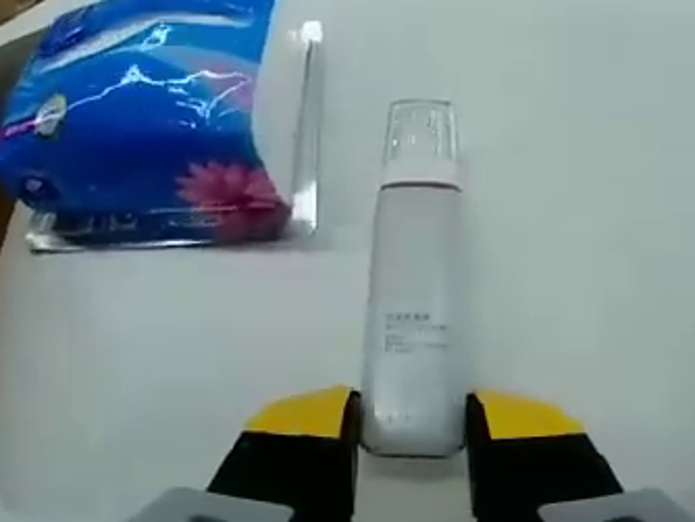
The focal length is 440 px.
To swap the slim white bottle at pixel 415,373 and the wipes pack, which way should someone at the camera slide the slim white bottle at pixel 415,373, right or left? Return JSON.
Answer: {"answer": "left"}
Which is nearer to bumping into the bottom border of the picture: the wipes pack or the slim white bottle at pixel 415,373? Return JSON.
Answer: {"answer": "the slim white bottle"}
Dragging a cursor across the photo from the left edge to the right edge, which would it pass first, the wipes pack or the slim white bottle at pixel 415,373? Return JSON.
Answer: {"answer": "the wipes pack"}
